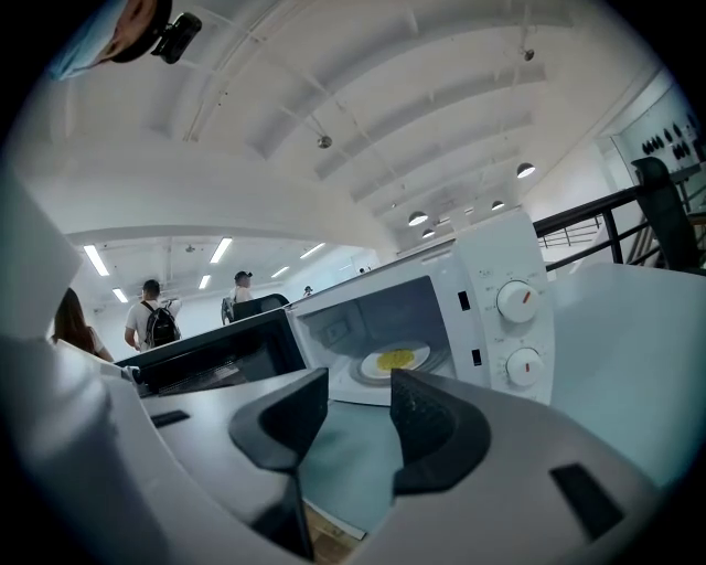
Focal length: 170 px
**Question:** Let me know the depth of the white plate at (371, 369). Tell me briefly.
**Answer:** 355 mm or so.

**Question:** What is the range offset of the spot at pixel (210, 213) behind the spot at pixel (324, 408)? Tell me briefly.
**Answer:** The spot at pixel (210, 213) is 1397 mm farther back.

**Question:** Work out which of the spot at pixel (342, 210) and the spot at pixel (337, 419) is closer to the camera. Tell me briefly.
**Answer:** The spot at pixel (337, 419), it seems.

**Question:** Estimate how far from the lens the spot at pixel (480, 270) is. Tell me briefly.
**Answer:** 149 mm or so.

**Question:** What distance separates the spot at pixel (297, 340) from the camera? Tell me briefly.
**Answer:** I'd estimate 345 mm.

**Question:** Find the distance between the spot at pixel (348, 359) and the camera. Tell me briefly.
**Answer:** 442 mm, roughly.

